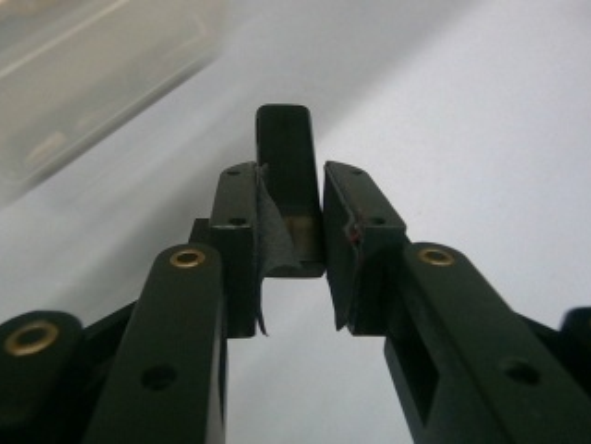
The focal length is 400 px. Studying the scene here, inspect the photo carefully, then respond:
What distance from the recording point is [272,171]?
12.6 cm

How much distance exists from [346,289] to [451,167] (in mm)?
148

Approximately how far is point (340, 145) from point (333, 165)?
0.093 m

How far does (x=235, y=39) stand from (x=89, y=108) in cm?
8.4

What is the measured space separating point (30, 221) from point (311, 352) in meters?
0.132

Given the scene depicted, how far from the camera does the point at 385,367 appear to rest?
6.95 inches

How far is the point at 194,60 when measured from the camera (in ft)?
0.667

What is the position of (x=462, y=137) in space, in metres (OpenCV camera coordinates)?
(0.091, -0.046, 0.224)

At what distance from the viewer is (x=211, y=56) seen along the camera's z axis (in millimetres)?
206

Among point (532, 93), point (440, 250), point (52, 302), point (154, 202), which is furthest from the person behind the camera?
point (532, 93)

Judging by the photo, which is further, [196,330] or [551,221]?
[551,221]

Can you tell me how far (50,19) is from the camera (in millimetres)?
190

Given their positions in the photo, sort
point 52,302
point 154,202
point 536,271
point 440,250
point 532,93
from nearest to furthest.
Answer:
point 440,250
point 52,302
point 154,202
point 536,271
point 532,93

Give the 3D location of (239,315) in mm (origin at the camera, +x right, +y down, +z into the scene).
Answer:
(-13, 21, 88)

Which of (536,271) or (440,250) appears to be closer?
(440,250)

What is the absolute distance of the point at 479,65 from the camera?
243 mm

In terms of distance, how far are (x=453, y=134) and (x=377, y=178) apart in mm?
55

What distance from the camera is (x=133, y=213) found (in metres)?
0.173

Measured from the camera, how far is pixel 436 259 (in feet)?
0.266

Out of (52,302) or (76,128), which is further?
(76,128)

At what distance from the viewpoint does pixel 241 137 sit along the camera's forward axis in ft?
0.641

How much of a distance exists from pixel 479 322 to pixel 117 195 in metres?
0.157

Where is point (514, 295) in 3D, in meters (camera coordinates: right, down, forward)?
(0.106, 0.036, 0.201)
